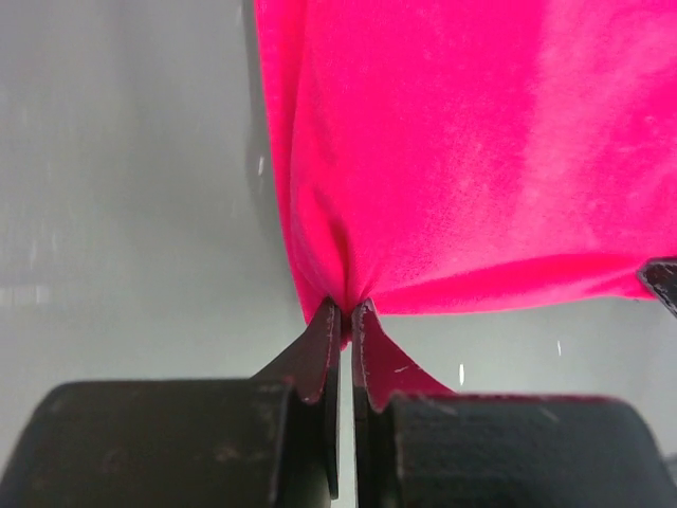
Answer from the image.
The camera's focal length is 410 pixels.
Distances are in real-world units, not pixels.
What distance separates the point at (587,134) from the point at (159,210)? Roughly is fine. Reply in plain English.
It's about 168 millimeters.
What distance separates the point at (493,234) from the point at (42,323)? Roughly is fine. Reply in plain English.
It's about 169 millimeters.
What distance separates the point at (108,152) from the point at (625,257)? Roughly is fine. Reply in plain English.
It's about 225 millimeters.
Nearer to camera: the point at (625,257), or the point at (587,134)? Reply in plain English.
The point at (587,134), by the look of it.
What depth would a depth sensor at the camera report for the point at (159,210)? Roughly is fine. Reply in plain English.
I'd say 138 millimeters.
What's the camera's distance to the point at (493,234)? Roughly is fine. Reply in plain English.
Somewhere near 169 millimeters.
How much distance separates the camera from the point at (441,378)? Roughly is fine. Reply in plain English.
The depth is 209 millimeters.
